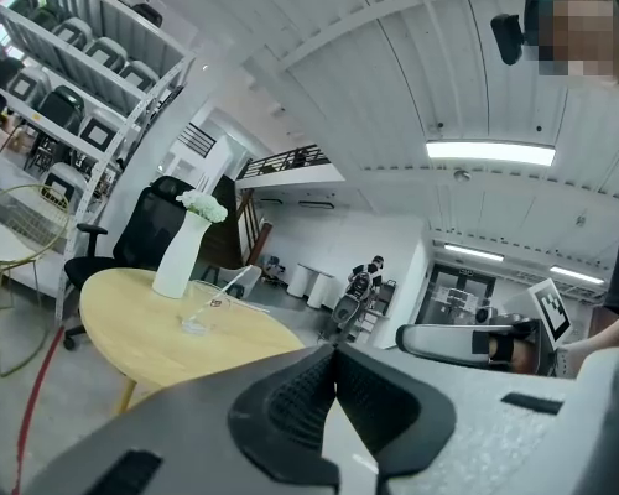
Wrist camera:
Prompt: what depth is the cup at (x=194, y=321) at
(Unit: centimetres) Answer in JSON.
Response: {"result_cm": 40.2}

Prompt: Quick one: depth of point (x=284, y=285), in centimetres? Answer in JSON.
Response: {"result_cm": 467.0}

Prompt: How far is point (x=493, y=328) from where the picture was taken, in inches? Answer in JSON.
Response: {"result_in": 4.3}

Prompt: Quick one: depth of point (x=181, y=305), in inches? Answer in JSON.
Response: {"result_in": 17.8}

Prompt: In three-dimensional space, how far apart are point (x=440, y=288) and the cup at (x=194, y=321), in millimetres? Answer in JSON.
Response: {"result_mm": 5878}

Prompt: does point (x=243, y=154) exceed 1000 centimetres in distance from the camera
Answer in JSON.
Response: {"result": false}

